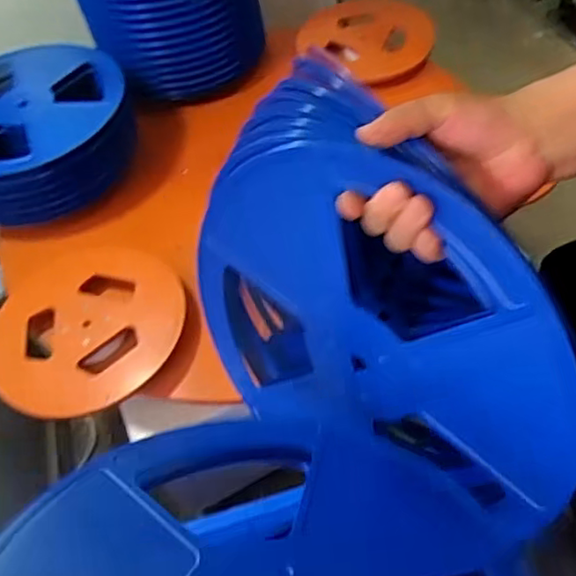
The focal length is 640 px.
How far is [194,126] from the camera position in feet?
4.199

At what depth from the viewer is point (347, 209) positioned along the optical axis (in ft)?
1.298

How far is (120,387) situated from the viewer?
34.58 inches

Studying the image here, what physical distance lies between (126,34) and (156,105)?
138 millimetres

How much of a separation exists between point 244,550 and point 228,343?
20.8 cm

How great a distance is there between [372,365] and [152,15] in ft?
2.957

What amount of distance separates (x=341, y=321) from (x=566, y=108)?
0.673ft

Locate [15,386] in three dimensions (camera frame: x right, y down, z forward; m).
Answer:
(-0.355, 0.128, 0.884)

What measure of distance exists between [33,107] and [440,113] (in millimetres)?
894

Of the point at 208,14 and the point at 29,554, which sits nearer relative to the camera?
the point at 29,554

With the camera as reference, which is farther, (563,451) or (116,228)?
(116,228)

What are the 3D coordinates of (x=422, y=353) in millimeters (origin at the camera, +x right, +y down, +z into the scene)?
(89, 43, 418)

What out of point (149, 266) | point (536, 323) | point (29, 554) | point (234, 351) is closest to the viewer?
point (536, 323)

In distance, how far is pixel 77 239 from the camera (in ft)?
3.524

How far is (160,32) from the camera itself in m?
1.148

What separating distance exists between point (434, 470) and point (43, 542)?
9.92 inches

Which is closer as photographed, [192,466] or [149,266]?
[192,466]

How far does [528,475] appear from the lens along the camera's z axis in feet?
1.338

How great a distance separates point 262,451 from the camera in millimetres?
480

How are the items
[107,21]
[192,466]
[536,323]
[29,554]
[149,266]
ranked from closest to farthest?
[536,323] < [29,554] < [192,466] < [149,266] < [107,21]

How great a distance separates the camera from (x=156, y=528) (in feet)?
1.331

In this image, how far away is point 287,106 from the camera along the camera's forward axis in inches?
17.43

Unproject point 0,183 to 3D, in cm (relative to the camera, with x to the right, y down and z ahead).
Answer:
(-42.9, -15.8, 100.1)
